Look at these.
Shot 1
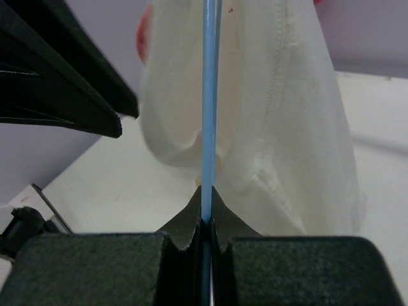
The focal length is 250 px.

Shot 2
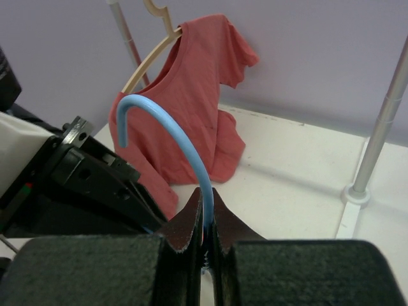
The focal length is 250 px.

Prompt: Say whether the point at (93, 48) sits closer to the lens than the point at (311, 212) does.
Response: no

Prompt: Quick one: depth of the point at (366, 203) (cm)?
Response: About 57.2 centimetres from the camera.

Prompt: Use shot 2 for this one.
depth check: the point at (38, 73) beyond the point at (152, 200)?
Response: yes

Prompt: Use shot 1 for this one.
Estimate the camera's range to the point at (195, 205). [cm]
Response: Somewhere near 11.4 centimetres.

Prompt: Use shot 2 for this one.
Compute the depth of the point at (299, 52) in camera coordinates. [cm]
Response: Its depth is about 64.8 centimetres.

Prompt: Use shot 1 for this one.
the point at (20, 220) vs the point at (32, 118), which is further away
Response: The farther one is the point at (20, 220).

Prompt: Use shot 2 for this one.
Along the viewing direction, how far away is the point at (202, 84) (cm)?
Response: It's roughly 60.8 centimetres from the lens.

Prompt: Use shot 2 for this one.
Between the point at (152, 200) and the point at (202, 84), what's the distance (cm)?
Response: Close to 43.5 centimetres.

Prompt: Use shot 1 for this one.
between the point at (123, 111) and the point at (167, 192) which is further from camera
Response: The point at (167, 192) is farther.

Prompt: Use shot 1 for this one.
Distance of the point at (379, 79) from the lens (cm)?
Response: Its depth is about 58.4 centimetres.

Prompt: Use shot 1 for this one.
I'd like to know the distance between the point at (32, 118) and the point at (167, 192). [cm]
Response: It comes to 46.2 centimetres.

